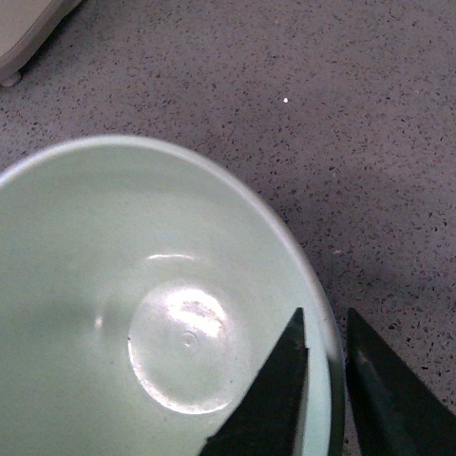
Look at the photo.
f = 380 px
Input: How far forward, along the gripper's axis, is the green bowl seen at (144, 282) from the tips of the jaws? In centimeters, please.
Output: Around 4.8 cm to go.
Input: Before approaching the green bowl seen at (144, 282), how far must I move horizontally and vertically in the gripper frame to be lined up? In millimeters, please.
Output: Move the gripper 66 mm left and 26 mm down.
